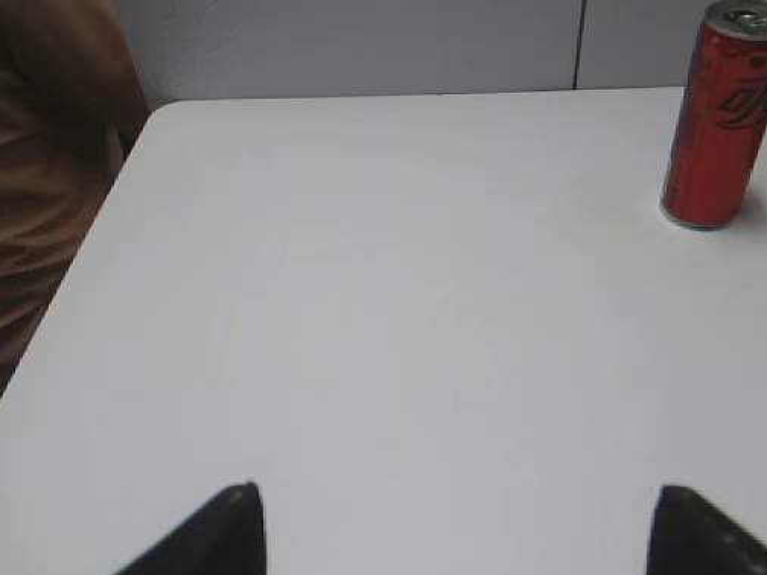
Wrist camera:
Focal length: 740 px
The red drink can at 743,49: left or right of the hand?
Right.
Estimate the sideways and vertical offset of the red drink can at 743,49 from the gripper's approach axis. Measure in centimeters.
Right by 17.1 cm, up by 7.9 cm.
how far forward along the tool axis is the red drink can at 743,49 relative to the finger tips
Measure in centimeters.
37.0 cm.
